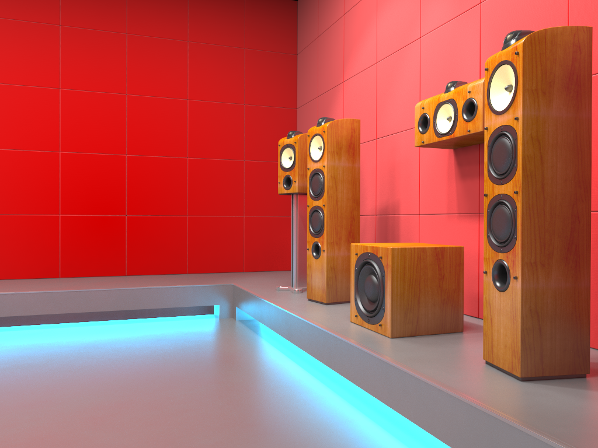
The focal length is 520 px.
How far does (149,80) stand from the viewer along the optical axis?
4331 millimetres

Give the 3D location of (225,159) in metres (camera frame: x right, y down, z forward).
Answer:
(-0.65, -0.57, 4.57)

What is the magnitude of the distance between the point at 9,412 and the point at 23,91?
2.91 m

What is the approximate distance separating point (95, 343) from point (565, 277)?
2503 millimetres

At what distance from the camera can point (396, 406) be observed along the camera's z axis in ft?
5.46

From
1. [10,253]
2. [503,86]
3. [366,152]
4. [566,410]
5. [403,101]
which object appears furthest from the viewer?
[10,253]

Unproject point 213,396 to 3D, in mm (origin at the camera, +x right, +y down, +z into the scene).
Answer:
(-345, 699, 2089)

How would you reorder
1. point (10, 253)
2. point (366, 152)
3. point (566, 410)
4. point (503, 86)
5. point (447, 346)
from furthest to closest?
point (10, 253) > point (366, 152) > point (447, 346) > point (503, 86) > point (566, 410)

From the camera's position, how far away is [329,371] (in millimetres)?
2453

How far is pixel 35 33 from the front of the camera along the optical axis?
403cm

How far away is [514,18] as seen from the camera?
2.25 meters

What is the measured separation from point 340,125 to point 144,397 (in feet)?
5.60

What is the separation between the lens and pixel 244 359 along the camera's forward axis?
266cm

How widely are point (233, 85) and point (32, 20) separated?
1.63 metres

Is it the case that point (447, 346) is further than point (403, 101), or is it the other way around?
point (403, 101)

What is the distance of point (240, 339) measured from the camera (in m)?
3.09

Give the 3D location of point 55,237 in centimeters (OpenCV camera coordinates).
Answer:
(-192, 10, 409)

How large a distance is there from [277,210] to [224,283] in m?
1.13

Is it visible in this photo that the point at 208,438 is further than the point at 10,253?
No

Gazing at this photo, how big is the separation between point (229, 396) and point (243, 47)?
3.40 meters

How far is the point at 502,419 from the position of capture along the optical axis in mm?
1218

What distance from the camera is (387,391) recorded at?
5.63ft

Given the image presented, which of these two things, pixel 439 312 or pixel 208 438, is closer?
pixel 208 438
